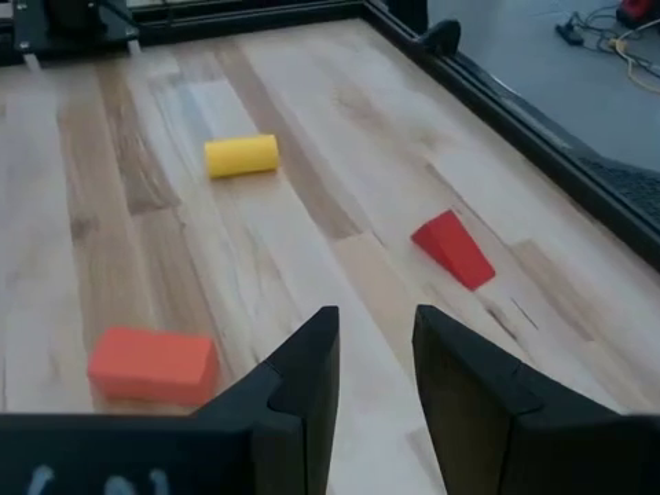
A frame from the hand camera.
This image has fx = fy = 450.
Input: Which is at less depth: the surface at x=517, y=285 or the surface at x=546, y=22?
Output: surface at x=517, y=285
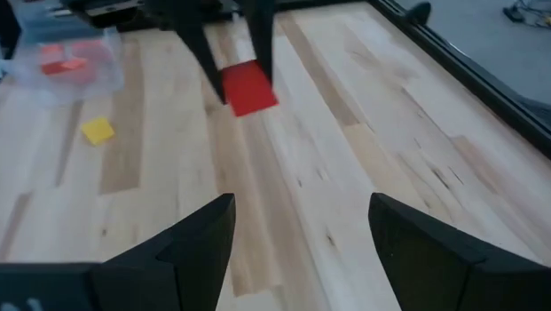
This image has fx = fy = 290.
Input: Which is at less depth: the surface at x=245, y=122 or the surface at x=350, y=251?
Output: surface at x=350, y=251
